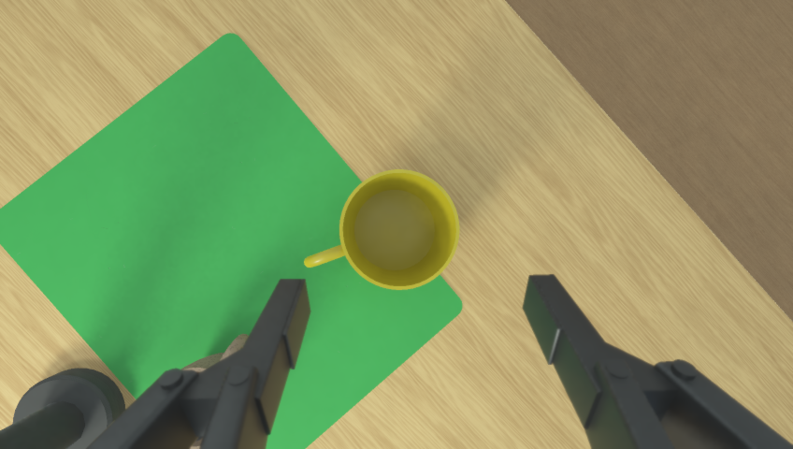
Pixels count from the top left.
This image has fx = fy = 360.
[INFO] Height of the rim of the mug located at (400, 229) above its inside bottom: 3.2 inches
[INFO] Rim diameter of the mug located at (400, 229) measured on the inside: 3.7 inches
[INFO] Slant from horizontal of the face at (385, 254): 0 degrees
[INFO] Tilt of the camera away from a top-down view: 3 degrees
